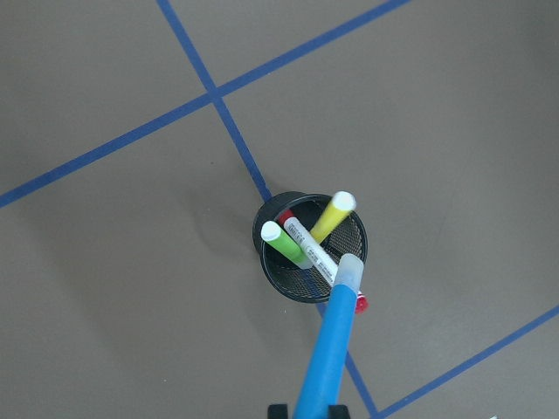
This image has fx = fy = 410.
If I'm looking through this camera, how far away is the spot at pixel [346, 245] in millimetres? A rough figure will do. 373 mm
The spot at pixel [306, 203] — depth in millimetres? A rough figure will do. 417 mm
If you measured from the camera, would the spot at pixel [268, 56] or the spot at pixel [541, 314] be closer? the spot at pixel [268, 56]
Please determine how far apart the spot at pixel [332, 38] and the spot at pixel [203, 174] are. Measure in millimetres. A rough figure will do. 188 mm
If I'm looking through this camera, how far away is the spot at pixel [332, 38] in millimetres? A rough figure will do. 409 mm
i need the depth for the spot at pixel [203, 174]
Measure in millimetres. A rough figure will do. 405 mm
Report the depth value at the spot at pixel [89, 106]. Measure in millimetres. A rough figure will do. 381 mm
